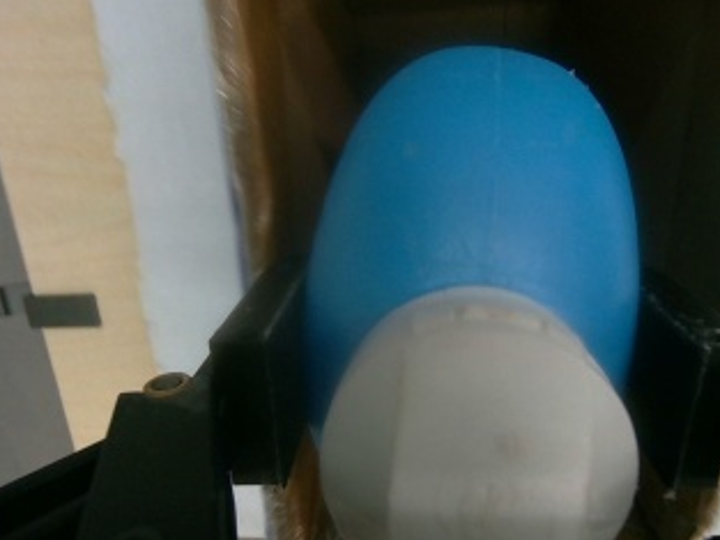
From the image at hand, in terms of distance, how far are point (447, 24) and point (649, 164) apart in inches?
5.51

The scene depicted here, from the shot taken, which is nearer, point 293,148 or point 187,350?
point 293,148

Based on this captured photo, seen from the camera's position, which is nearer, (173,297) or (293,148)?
(293,148)

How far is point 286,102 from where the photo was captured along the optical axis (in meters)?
0.111

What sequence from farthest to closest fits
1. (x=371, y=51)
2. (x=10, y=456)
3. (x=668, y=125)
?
(x=10, y=456) → (x=371, y=51) → (x=668, y=125)

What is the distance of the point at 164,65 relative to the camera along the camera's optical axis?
9.87 inches

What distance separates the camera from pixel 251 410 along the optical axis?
0.075 m

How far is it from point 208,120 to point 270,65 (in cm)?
16.8

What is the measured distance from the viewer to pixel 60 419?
1.119 metres

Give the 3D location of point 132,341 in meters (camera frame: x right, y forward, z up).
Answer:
(-0.134, 0.310, -0.042)

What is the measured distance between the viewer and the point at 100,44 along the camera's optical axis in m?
0.254

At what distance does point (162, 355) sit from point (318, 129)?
0.665ft

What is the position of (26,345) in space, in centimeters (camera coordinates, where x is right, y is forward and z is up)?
(-67.8, 108.4, -15.5)

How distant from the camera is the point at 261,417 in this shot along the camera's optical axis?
7.5 cm

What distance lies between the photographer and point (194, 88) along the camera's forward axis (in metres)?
0.252

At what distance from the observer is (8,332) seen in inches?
42.54

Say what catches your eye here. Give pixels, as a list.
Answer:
- white cap [477, 440]
- blue bottle [472, 214]

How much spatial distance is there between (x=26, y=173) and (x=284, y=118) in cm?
25.1
